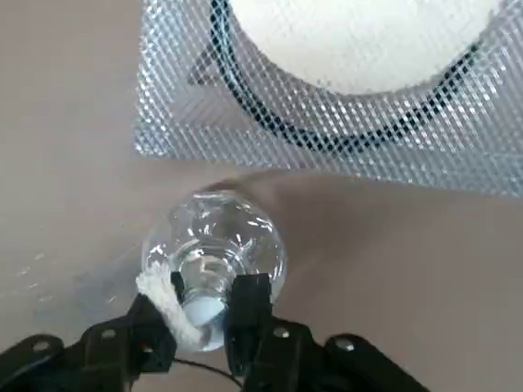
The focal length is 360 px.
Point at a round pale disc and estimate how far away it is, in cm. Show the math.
Pixel: (358, 7)
Edges: (239, 24), (487, 24)
Size in pixels = 487 - 239 = 248 px
Actual size ≈ 7.3 cm
Depth = focal length * actual size / size in pixels = 360 * 7.3 / 248 = 10.6 cm
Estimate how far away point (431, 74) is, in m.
0.11
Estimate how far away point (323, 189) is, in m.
0.24
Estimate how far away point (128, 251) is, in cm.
25.3
